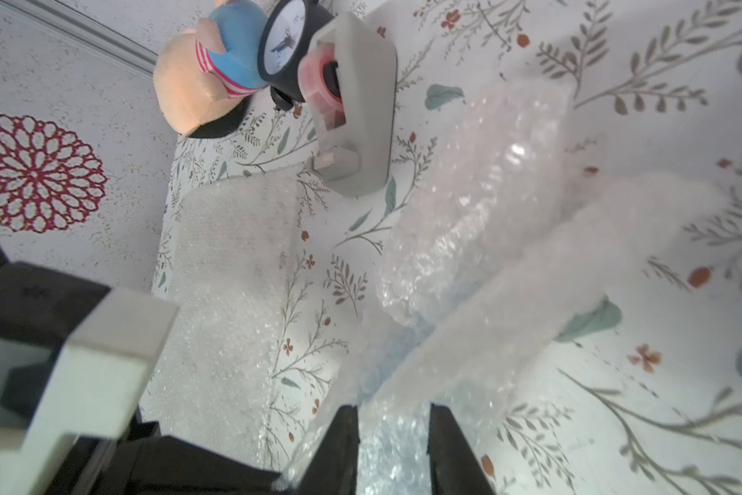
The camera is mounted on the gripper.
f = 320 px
(1) please estimate depth for the beige tape dispenser at (359, 106)
Use inches. Leave out the unit.
Solution: 9.1
(2) Relative to the gripper, is the beige tape dispenser at (359, 106) on the left? Reply YES or NO.
Solution: YES
(3) In the wrist camera image, does the gripper need to move up or down to point straight at the beige tape dispenser at (359, 106)?
Solution: up
